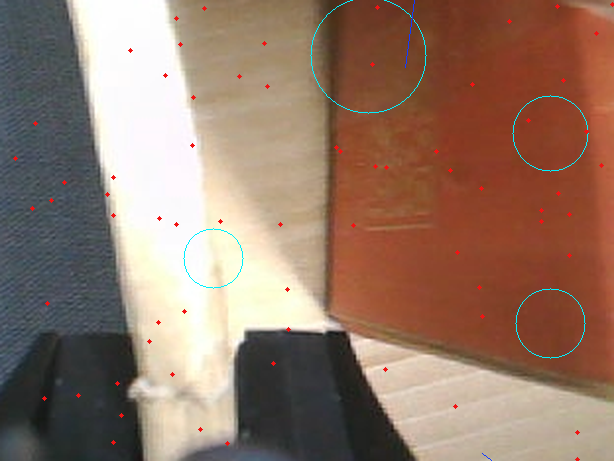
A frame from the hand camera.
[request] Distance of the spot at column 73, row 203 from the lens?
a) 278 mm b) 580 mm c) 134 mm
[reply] a) 278 mm
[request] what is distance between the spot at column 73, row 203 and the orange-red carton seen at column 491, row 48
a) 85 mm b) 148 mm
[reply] b) 148 mm
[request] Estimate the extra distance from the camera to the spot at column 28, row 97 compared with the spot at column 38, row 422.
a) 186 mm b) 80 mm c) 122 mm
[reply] a) 186 mm
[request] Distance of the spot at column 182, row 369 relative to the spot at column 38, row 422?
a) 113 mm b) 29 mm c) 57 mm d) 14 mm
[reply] d) 14 mm
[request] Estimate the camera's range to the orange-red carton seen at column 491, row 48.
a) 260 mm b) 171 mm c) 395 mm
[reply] b) 171 mm
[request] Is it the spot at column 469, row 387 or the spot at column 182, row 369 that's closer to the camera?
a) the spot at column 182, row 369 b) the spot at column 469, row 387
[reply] a) the spot at column 182, row 369
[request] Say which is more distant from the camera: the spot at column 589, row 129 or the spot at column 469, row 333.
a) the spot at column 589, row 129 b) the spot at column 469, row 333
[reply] b) the spot at column 469, row 333
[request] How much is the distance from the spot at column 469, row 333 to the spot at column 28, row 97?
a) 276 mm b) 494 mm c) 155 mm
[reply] c) 155 mm
